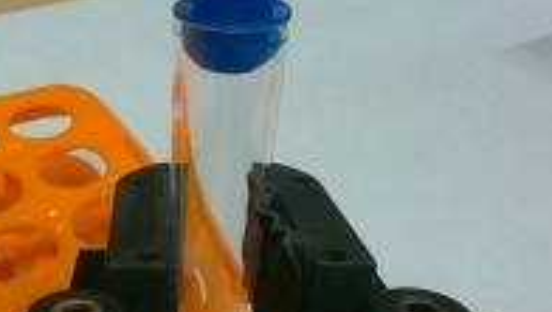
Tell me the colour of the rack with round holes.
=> Orange
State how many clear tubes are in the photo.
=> One
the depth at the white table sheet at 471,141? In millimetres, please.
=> Estimated at 283 millimeters.
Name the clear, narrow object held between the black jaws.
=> A test tube
